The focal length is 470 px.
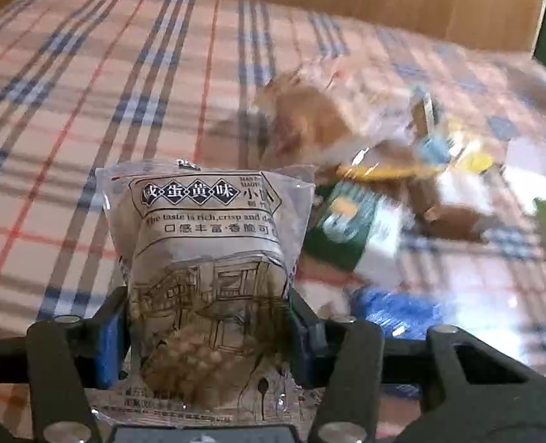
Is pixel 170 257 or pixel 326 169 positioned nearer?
pixel 170 257

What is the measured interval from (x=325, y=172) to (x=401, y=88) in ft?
0.844

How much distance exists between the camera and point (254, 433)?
0.218 ft

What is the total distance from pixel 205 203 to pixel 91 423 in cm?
7.6

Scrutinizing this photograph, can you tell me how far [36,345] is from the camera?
8.5cm

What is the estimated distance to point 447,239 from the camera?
0.315m

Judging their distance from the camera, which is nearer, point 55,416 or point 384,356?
point 55,416

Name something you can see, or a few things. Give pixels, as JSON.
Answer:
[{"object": "clear biscuit packet", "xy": [207, 270]}]

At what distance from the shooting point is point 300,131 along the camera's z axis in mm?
284

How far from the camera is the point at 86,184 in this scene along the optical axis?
0.903ft

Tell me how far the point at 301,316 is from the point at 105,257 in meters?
0.152

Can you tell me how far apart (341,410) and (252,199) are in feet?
0.241

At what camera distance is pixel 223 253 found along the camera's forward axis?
125 mm

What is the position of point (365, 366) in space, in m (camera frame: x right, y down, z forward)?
(0.018, 0.028, 0.086)

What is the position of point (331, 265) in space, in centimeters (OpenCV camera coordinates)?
(3.2, 2.4, 26.2)

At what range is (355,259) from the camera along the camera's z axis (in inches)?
10.21

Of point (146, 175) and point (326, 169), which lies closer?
point (146, 175)

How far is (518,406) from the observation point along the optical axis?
6.6 cm
